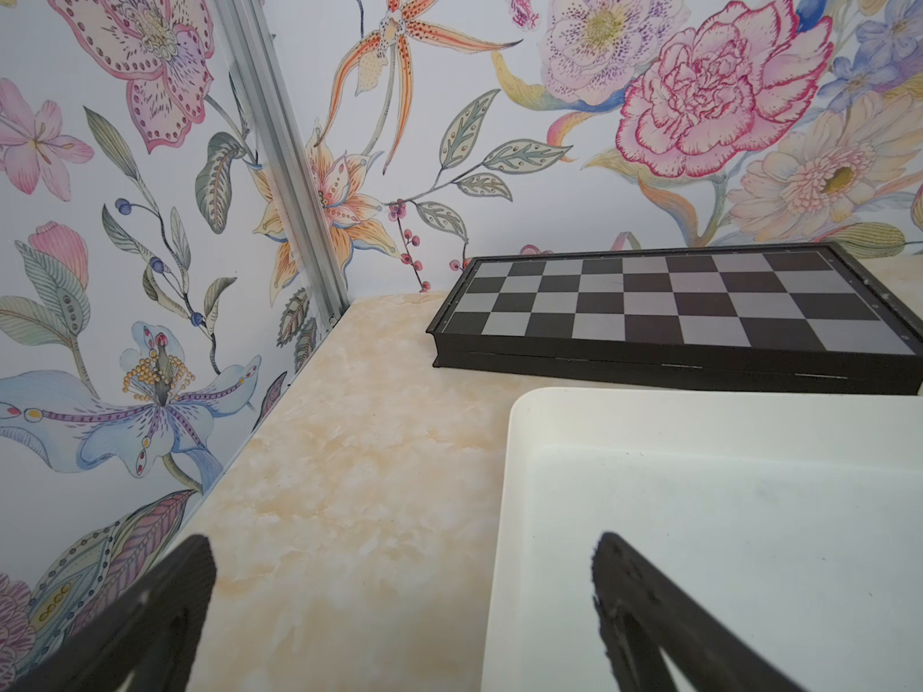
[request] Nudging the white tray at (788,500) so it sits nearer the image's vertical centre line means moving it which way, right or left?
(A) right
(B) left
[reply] B
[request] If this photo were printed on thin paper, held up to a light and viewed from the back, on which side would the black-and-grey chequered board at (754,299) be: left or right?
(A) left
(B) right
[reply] A
